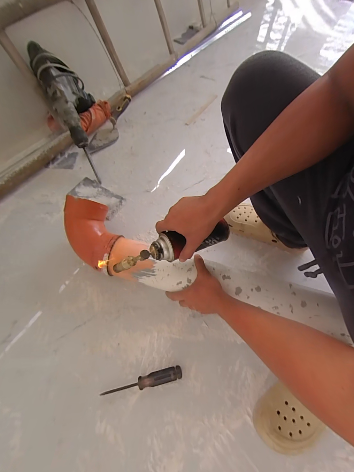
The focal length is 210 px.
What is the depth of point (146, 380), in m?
0.471
